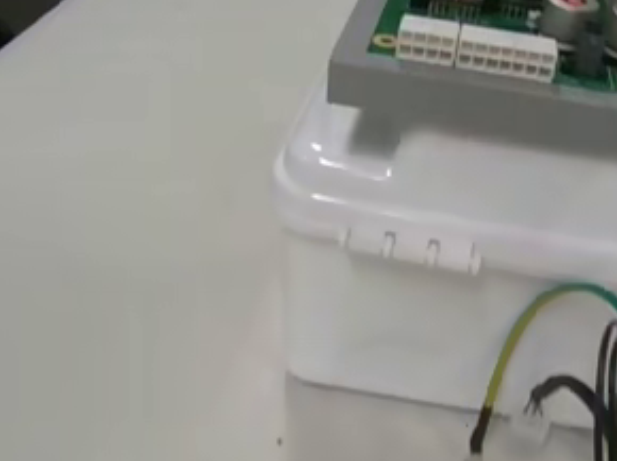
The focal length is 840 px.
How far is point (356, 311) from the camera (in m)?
0.321
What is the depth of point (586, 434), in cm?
35.1
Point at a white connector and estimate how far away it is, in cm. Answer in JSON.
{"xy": [475, 47], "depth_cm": 26.7}
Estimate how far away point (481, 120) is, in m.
0.263
